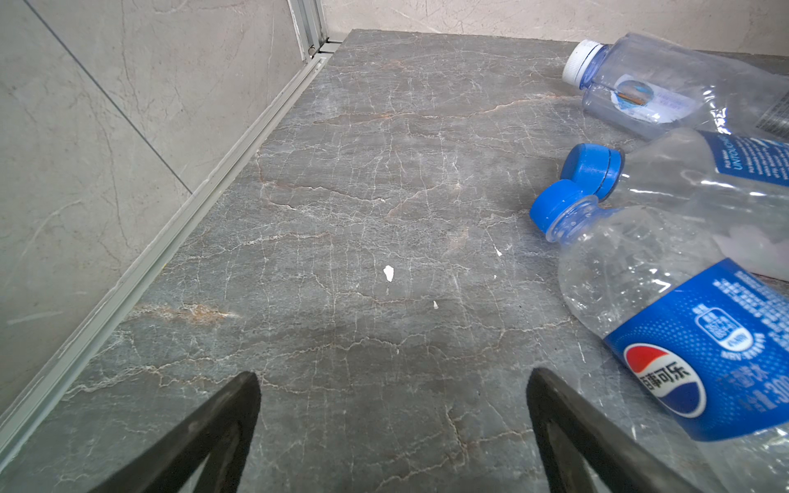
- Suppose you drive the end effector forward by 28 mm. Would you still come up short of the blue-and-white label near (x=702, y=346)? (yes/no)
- no
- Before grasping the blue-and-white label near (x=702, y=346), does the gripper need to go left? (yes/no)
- no
